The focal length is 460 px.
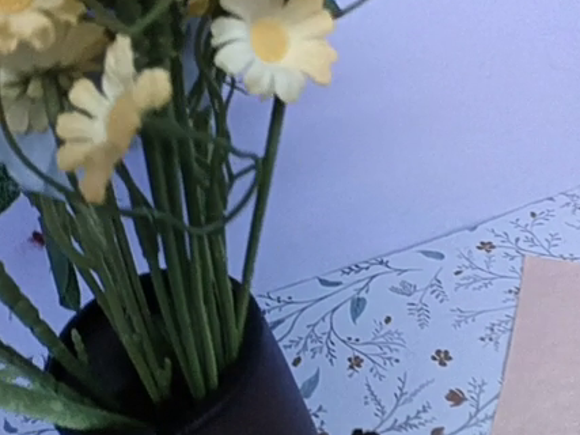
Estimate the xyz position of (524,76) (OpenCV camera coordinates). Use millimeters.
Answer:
(229, -134, 397)

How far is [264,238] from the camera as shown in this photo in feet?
1.378

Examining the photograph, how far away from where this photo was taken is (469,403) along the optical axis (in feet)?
1.003

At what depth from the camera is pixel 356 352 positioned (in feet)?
1.211

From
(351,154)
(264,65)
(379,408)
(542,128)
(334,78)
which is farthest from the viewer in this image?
(542,128)

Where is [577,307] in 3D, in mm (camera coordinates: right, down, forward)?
(252, 77, 347)

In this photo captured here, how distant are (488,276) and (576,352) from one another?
0.116 metres

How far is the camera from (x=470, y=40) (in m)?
0.367

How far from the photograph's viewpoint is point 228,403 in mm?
110

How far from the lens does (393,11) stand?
34.1 centimetres

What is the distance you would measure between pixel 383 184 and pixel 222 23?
36.9 cm

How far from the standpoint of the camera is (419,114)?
39.3 cm

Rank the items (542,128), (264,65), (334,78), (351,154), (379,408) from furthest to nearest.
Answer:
(542,128)
(351,154)
(334,78)
(379,408)
(264,65)

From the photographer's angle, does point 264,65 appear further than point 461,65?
No

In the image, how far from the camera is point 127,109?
0.192 feet

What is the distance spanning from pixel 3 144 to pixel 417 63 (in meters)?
0.356

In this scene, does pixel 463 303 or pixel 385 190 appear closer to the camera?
pixel 463 303

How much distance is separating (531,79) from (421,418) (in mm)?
325

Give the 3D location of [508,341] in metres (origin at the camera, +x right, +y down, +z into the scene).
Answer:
(0.180, 0.100, 0.341)

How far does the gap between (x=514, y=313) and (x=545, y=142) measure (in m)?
0.195

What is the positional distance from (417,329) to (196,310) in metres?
0.312

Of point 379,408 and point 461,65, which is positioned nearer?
point 379,408

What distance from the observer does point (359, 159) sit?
1.320 ft
